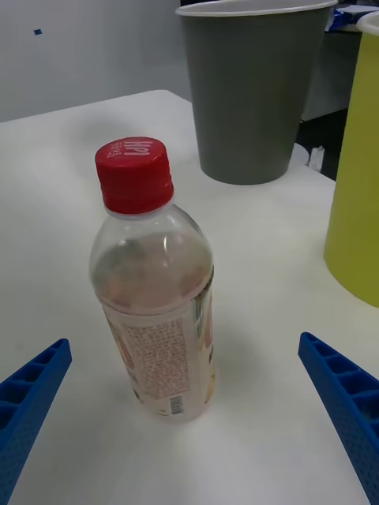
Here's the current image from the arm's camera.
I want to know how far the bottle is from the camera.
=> about 14.5 centimeters
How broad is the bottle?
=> about 6.3 centimeters
